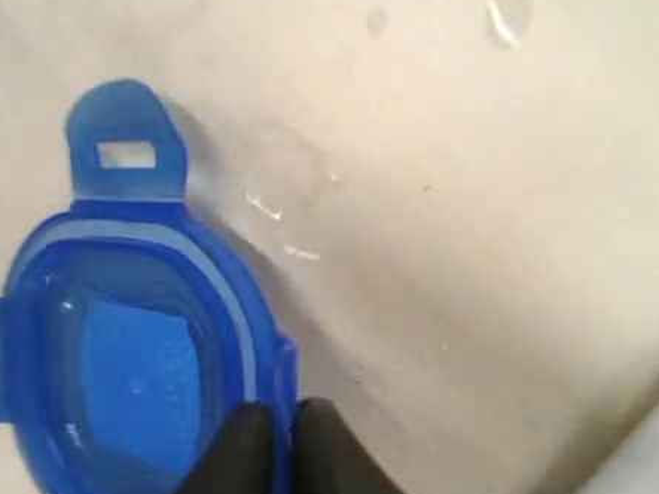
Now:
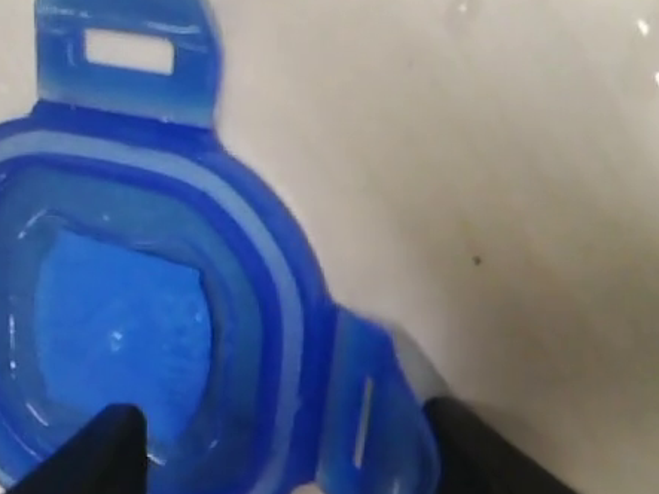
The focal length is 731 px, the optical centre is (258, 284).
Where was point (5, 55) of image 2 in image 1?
[55, 133]
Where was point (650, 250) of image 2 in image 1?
[544, 144]
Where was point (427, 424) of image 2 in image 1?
on the gripper
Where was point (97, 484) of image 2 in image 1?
on the gripper
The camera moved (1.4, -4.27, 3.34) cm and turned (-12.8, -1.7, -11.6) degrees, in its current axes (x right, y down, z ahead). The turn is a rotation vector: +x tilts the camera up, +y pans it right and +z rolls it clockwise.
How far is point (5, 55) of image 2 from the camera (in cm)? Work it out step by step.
Match in image 1: (55, 133)
Lens distortion: small
Without the rotation = (55, 133) rotated by (12.8, 1.7, 11.6) degrees = (117, -86)
Parallax in y = -86 − 55 = -141 px
Pixels from centre = -86 − 284 = -370 px
Depth = (focal length × move down − pixels from centre × move ahead) ÷ parallax = (731 × (-4.27) − (-370) × 3.34) ÷ (-141) = (-3121.37 − (-1235.8)) ÷ (-141) = -1885.57 ÷ (-141) = 13.4 cm
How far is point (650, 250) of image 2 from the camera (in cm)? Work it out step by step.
Match in image 1: (544, 144)
Lens distortion: small
Without the rotation = (544, 144) rotated by (12.8, 1.7, 11.6) degrees = (629, 32)
Parallax in y = 32 − 250 = -218 px
Pixels from centre = 32 − 284 = -252 px
Depth = (focal length × move down − pixels from centre × move ahead) ÷ parallax = (731 × (-4.27) − (-252) × 3.34) ÷ (-218) = (-3121.37 − (-841.68)) ÷ (-218) = -2279.69 ÷ (-218) = 10.5 cm
